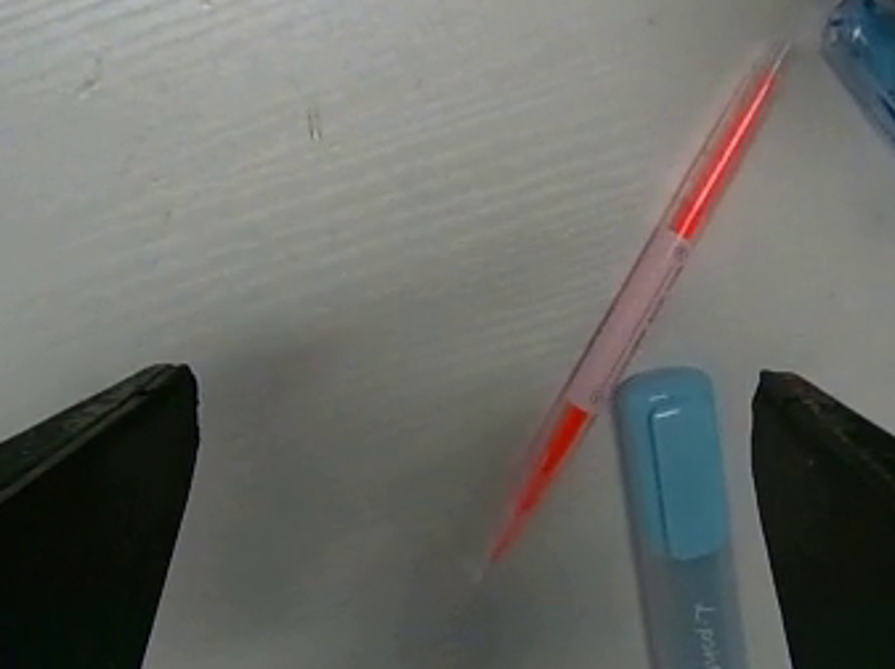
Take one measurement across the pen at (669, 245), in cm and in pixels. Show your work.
Physical size ≈ 14.9 cm
Opposite edges: (489, 561), (787, 40)
Apparent size = √((787 − 489)² + (561 − 40)²) = 600 px
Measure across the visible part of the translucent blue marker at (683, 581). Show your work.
Physical size ≈ 2.4 cm
Opposite edges: (641, 587), (733, 574)
Apparent size = √((733 − 641)² + (587 − 574)²) = 93 px
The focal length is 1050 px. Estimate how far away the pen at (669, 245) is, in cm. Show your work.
Depth = focal length × physical size ÷ apparent size = 1050 × 14.9 ÷ 600 = 26.1 cm
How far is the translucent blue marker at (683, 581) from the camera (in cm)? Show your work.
Depth = focal length × physical size ÷ apparent size = 1050 × 2.4 ÷ 93 = 27.1 cm
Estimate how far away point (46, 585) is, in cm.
10.3
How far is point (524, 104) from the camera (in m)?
0.245
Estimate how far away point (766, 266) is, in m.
0.264
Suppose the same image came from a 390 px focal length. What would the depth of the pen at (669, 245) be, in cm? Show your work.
Depth = focal length × physical size ÷ apparent size = 390 × 14.9 ÷ 600 = 9.7 cm
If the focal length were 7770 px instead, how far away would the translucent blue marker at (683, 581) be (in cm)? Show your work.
Depth = focal length × physical size ÷ apparent size = 7770 × 2.4 ÷ 93 = 200.5 cm
